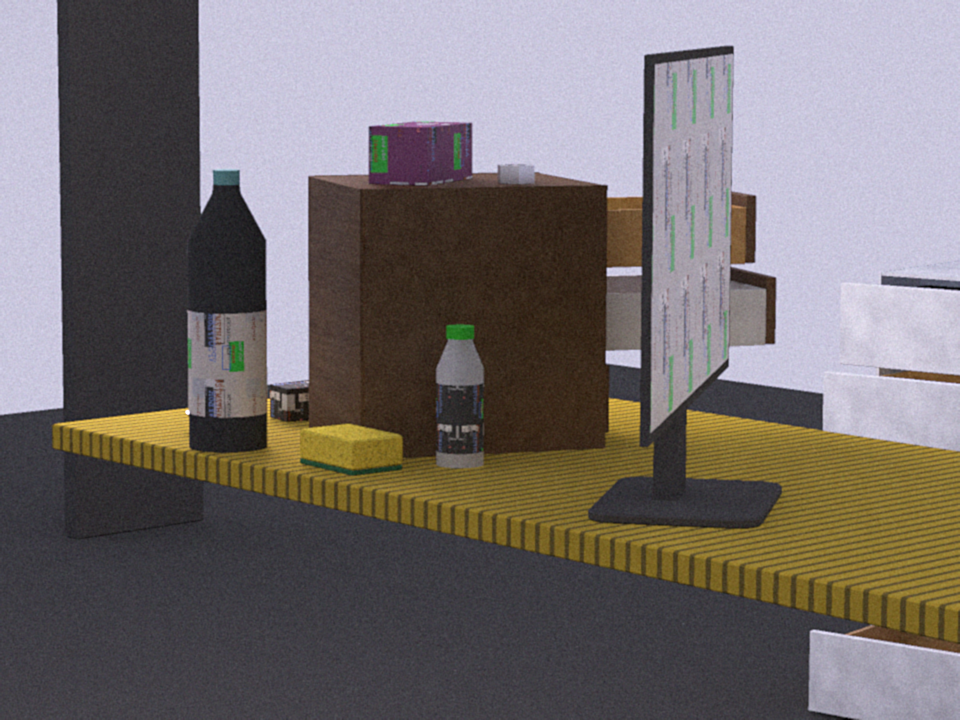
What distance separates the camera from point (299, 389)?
3298 mm

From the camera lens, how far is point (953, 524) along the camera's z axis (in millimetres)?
2665

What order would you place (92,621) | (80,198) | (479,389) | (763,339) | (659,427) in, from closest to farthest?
1. (659,427)
2. (479,389)
3. (763,339)
4. (92,621)
5. (80,198)

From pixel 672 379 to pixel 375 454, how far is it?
455mm

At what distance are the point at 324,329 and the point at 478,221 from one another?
25.0cm

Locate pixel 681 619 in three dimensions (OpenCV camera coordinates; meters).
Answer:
(0.396, 0.510, 5.448)

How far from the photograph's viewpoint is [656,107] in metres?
2.450

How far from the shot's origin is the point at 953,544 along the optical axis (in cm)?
256.6

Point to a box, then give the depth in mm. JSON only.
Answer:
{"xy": [419, 153], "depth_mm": 3053}

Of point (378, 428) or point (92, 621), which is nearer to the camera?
point (378, 428)

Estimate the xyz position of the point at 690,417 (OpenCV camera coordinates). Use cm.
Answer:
(25.4, 6.9, 334.8)

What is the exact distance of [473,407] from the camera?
117.03 inches

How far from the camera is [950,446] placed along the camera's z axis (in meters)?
4.538

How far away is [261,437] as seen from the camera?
10.145 ft

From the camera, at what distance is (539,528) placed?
8.736 ft

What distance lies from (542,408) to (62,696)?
1990 millimetres

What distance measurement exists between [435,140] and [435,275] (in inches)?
6.20
